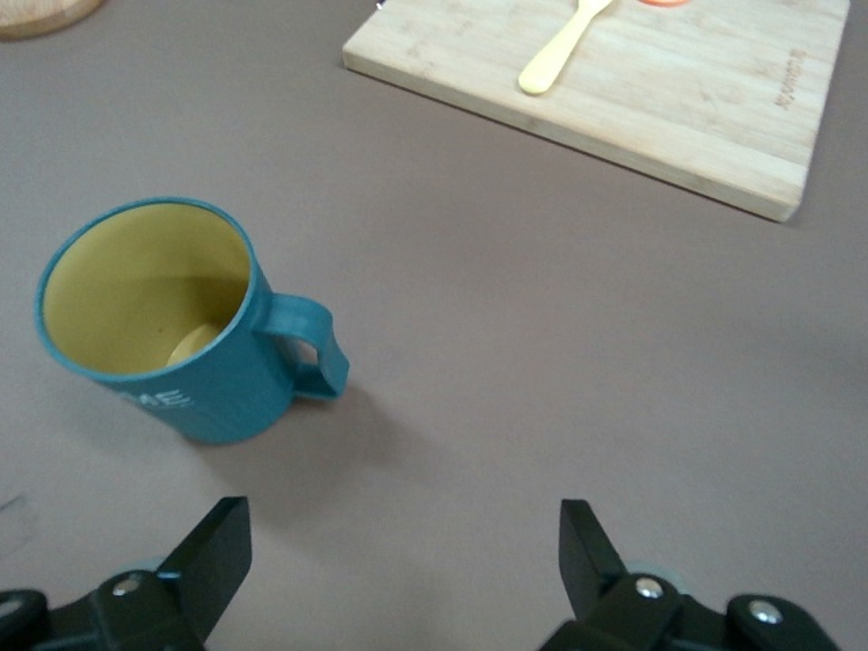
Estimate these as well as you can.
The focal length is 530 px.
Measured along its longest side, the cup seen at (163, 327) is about 12 centimetres.
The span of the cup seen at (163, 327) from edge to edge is 7 centimetres.
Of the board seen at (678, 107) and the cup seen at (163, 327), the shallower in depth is the cup.
